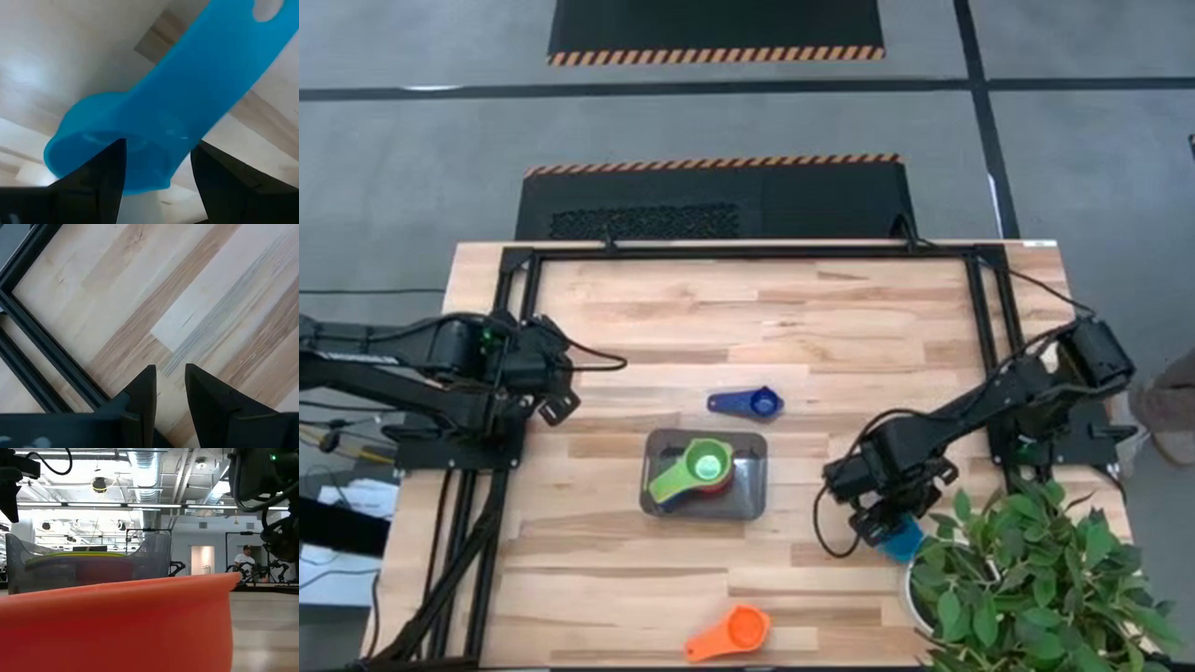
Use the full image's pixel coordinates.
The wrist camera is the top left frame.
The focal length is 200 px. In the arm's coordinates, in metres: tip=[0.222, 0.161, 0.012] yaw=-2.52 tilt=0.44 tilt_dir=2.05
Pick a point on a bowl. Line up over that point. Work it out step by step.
Bowl: at (144, 146)
Spot straight below the gripper: (160, 148)
Error right in the image ≈ -0.008 m
Error up in the image ≈ 0.002 m
Image right, in the arm's axes = (cos(yaw), sin(yaw)) = (cos(-2.52), sin(-2.52)) = (-0.813, -0.582)
Image up, in the arm's axes = (-sin(yaw), cos(yaw)) = (0.582, -0.813)
Move = error right × image right + error up × image up = -0.008 × (-0.813, -0.582) + 0.002 × (0.582, -0.813) = (0.008, 0.003) m
Goal = tip + move = (0.222, 0.161) + (0.008, 0.003) = (0.230, 0.164) m
Length of the move = √(0.008² + 0.003²) = 0.009 m
Lined up before moving (within 0.02 m)? 0.009 < 0.02, so yes
